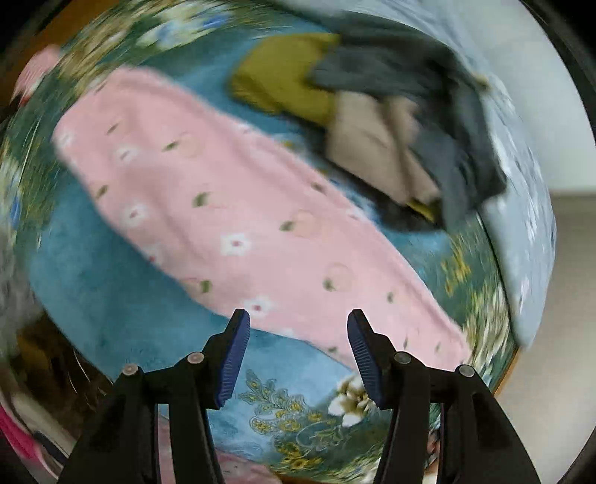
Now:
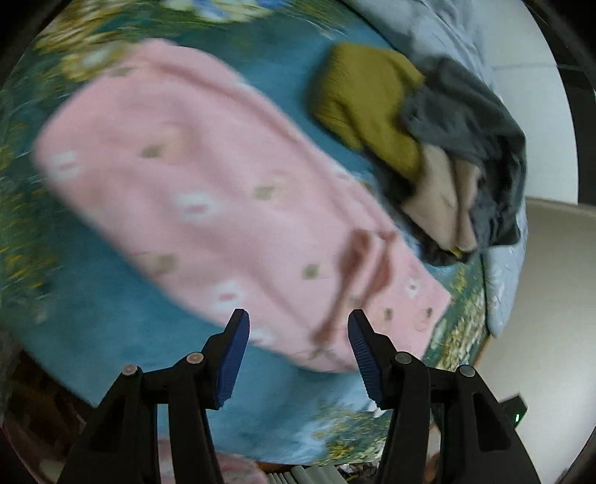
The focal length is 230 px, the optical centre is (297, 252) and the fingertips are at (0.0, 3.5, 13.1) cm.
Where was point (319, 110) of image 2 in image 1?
[231, 88]
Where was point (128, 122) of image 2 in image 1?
[99, 116]
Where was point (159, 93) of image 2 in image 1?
[117, 98]
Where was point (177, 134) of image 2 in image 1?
[123, 118]
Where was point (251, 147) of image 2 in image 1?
[166, 120]
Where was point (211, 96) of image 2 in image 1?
[146, 94]
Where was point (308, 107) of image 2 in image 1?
[225, 89]
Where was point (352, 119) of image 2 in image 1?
[258, 87]
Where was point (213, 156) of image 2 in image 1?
[140, 129]
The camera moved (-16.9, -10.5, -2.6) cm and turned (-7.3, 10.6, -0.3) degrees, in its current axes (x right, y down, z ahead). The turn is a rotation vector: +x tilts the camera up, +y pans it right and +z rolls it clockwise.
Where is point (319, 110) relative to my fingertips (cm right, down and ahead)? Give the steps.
Same point in image 1: (231, 88)
Lens distortion: too large to triangulate
Estimated depth ≈ 24.1 cm
Right of the camera ≈ 2.7 cm
Down from the camera ≈ -17.4 cm
From the fingertips = (right, down, depth) - fingertips = (2.7, -17.4, 24.1) - (0.0, 3.5, 13.1) = (2.7, -20.9, 11.0) cm
Between the fingers? no
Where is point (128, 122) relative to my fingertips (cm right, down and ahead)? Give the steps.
Same point in image 1: (99, 116)
Lens distortion: too large to triangulate
Estimated depth ≈ 13.7 cm
Right of the camera ≈ -15.0 cm
Down from the camera ≈ -11.6 cm
From the fingertips = (right, down, depth) - fingertips = (-15.0, -11.6, 13.7) - (0.0, 3.5, 13.1) = (-15.0, -15.1, 0.6) cm
Between the fingers? no
